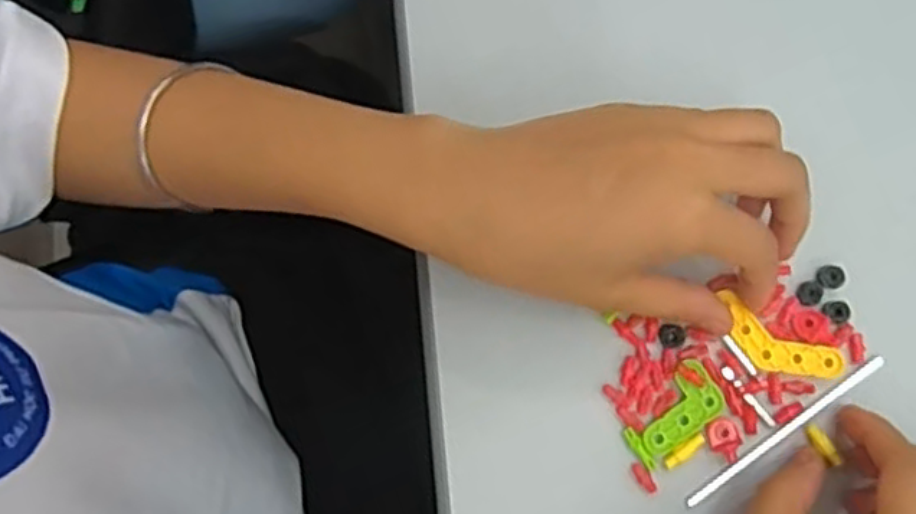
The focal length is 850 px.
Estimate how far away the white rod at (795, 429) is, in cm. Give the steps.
Edges: (686, 505), (883, 360)
True span ≈ 9.9 cm
Span in the image = √((883 − 686)² + (505 − 360)²) = 245 px
Distance = focal length × true span ÷ span in the image = 850 × 9.9 ÷ 245 = 34.3 cm
